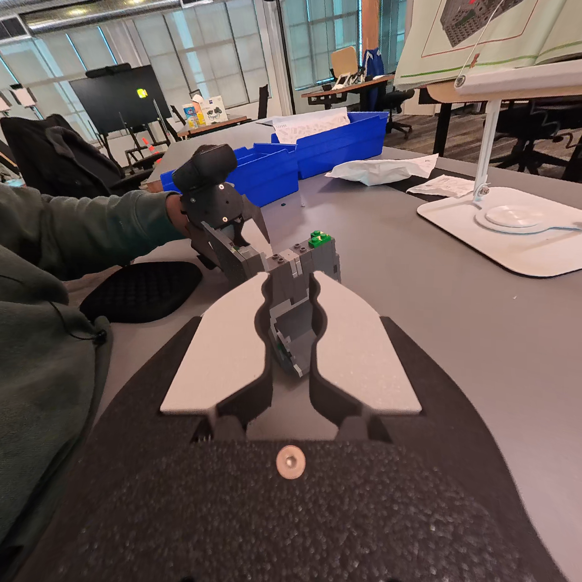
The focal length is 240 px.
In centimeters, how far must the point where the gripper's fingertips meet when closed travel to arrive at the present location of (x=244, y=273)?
4.4

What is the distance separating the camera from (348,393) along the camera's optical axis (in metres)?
0.067

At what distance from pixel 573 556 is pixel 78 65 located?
7.681 m

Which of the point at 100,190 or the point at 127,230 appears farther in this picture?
the point at 100,190

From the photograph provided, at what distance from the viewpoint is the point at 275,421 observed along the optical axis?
0.662ft

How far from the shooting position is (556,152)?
2184 millimetres

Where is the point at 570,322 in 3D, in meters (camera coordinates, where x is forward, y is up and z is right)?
(0.219, -0.028, 0.250)

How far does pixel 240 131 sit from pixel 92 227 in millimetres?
1413

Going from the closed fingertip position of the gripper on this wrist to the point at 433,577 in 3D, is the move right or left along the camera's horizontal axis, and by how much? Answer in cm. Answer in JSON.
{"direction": "right", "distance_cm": 2.1}

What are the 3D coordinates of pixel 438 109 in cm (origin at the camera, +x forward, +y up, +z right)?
(439.7, 326.7, 265.0)

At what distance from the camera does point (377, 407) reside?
0.064m

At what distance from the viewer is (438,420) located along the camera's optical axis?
6.1 centimetres

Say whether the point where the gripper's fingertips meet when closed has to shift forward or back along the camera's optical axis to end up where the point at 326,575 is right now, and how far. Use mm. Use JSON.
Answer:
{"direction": "back", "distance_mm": 107}

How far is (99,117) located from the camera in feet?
14.106

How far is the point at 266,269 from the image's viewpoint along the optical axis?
0.164 m

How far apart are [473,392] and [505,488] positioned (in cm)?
17.6

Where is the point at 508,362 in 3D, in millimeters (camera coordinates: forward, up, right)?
(202, -59, 181)

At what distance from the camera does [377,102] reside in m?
3.481

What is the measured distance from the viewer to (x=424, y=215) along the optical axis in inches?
15.84

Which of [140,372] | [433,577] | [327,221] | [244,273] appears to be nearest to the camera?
[433,577]

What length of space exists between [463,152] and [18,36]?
24.032 ft

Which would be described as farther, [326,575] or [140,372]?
[140,372]

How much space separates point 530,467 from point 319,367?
18.2 centimetres

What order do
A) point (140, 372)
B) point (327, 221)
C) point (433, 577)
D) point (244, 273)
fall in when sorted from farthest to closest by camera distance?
point (327, 221)
point (244, 273)
point (140, 372)
point (433, 577)

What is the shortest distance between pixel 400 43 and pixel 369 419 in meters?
7.236

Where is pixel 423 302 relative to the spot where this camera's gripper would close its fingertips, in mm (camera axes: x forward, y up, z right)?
(124, -21, 145)

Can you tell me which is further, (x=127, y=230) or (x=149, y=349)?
(x=127, y=230)
